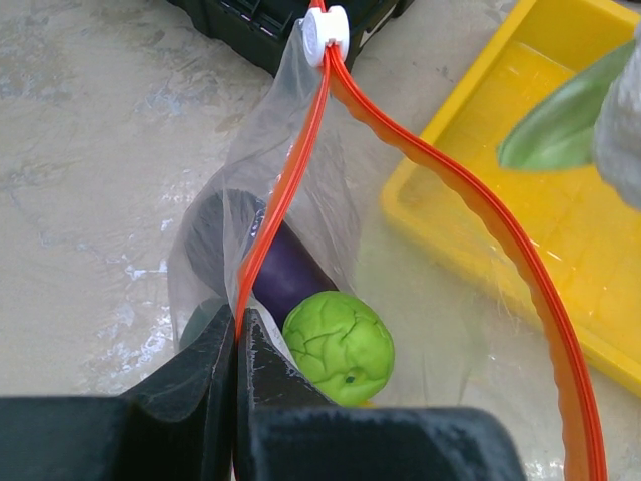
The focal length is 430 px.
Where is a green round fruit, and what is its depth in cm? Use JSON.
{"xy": [338, 340], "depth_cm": 23.8}
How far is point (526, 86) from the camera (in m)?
0.385
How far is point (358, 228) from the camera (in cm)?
36.3
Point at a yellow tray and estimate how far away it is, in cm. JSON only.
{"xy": [603, 248], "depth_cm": 34.9}
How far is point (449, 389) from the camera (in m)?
0.335
